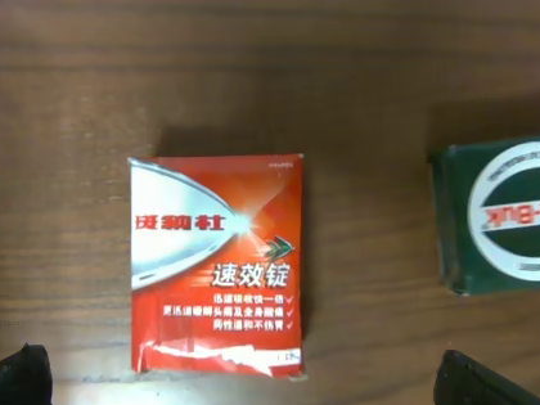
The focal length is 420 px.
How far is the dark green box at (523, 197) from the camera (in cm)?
17.0
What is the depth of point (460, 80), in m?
0.19
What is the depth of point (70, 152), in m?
0.20
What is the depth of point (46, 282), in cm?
20.0
